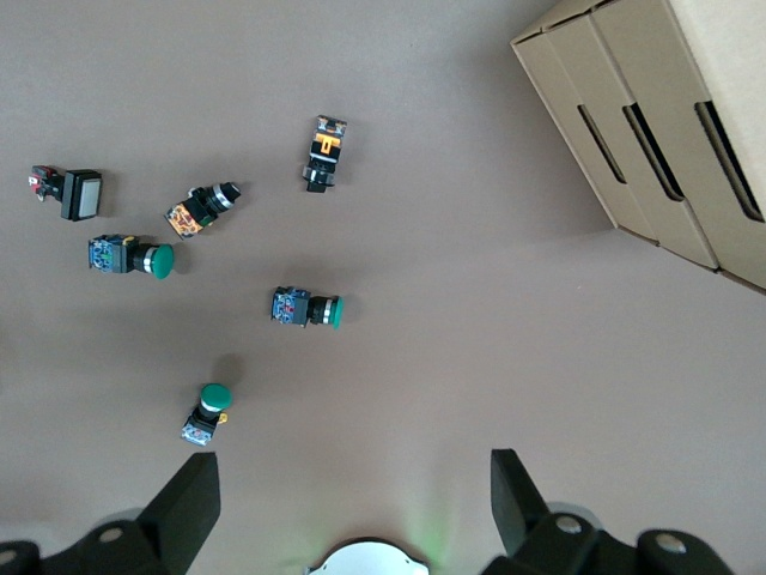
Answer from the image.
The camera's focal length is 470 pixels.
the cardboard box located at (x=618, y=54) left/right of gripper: right
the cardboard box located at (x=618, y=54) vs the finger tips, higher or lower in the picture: higher
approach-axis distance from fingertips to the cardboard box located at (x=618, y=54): 16.8 cm
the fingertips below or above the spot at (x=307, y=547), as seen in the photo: above
